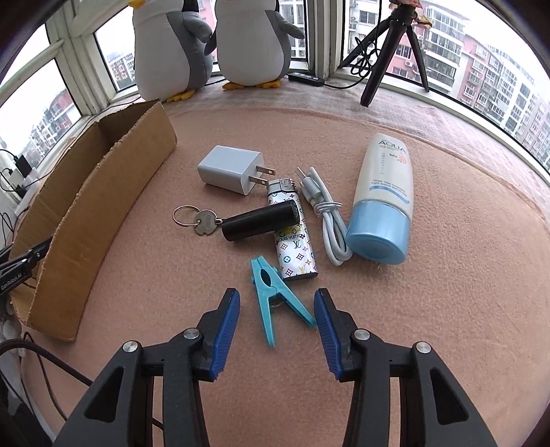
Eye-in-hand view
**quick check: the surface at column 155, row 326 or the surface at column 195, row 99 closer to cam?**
the surface at column 155, row 326

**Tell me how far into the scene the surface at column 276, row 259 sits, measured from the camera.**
5.6 in

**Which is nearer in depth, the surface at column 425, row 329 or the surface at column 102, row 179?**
the surface at column 425, row 329

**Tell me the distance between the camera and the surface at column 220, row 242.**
6.0 in

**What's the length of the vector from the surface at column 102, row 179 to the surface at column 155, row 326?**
5.0 in

